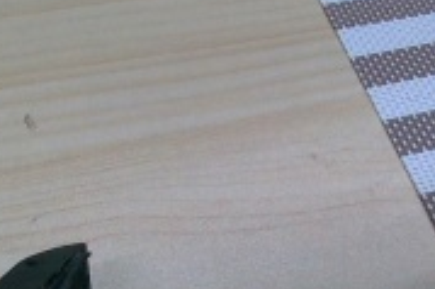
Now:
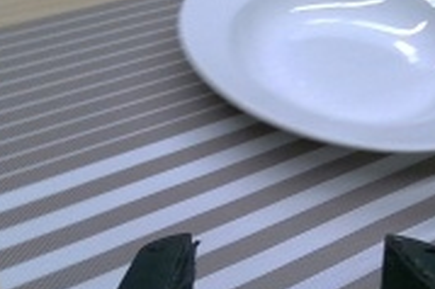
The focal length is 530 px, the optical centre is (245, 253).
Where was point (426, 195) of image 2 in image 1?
out of view
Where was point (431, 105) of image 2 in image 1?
out of view
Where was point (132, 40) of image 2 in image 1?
out of view
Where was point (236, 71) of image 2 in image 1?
out of view
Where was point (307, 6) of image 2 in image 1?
out of view
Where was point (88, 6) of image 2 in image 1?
out of view
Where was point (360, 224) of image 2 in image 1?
out of view
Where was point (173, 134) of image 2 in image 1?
out of view
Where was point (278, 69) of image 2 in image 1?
out of view
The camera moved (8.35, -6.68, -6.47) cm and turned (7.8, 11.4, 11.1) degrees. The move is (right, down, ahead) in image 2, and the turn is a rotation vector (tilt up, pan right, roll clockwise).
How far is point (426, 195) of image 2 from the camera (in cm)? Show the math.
Match in image 1: out of view, so can't triangulate
Estimated depth ≈ 27.5 cm
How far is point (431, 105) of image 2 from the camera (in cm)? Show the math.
Match in image 1: out of view, so can't triangulate
Estimated depth ≈ 30.8 cm
